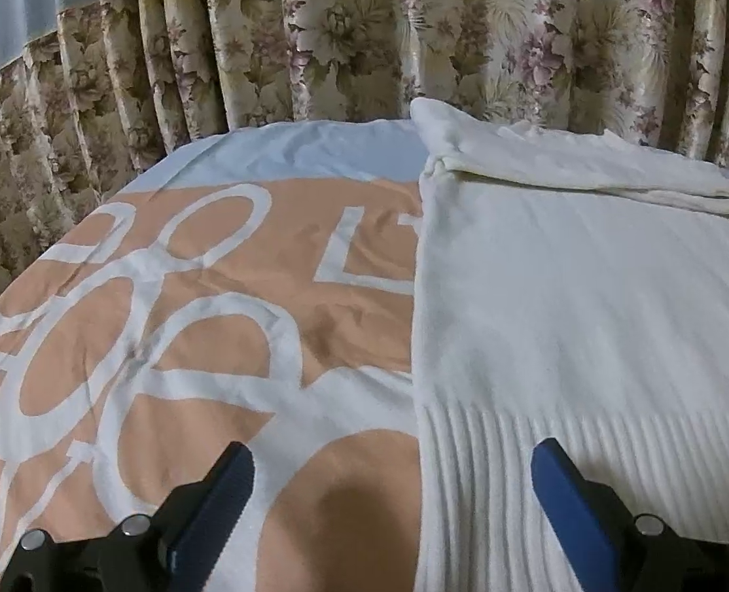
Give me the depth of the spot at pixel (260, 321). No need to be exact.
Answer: 213 millimetres.
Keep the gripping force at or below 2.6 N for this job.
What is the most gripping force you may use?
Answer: 2.6 N
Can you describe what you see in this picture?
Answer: A white knitted garment with a ribbed end lies partly folded on a peach, white and pale blue bedspread, with floral curtains behind it and two gripper fingers at the bottom.
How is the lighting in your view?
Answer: The lighting is soft and somewhat dim, but things are still easy to make out.
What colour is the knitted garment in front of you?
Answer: White or off-white
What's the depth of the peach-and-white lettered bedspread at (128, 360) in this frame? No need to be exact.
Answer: 198 millimetres.
